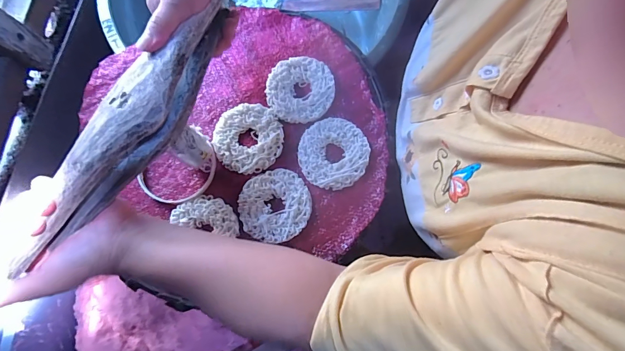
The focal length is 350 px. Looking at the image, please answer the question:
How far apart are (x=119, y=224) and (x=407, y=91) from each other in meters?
0.293

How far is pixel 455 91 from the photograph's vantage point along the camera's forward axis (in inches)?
12.07

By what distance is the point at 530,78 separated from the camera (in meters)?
0.226

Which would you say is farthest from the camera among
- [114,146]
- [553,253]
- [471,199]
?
[114,146]

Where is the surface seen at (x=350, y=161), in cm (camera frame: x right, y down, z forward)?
(4.2, -1.6, 38.8)

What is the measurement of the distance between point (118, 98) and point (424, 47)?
0.929ft

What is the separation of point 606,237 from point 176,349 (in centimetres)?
49.3

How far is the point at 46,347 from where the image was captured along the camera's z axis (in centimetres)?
46.0

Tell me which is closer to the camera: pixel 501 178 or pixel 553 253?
pixel 553 253

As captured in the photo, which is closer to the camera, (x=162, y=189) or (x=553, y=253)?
(x=553, y=253)

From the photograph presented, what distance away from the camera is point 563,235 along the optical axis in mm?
163

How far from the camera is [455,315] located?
7.49 inches

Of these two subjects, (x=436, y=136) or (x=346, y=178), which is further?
(x=346, y=178)

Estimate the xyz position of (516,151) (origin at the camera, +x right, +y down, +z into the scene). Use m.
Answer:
(0.118, -0.014, 0.204)

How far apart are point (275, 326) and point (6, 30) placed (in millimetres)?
498

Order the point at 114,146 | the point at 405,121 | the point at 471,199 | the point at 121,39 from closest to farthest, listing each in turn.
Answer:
the point at 471,199 → the point at 114,146 → the point at 405,121 → the point at 121,39

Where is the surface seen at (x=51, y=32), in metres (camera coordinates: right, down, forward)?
(-0.463, -0.254, 0.625)

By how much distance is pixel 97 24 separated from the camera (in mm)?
492

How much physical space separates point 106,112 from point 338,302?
24.3cm

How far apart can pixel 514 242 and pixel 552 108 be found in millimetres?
79

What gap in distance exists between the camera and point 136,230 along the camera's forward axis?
0.300m

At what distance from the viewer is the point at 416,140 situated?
327 mm

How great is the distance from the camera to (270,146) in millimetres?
397
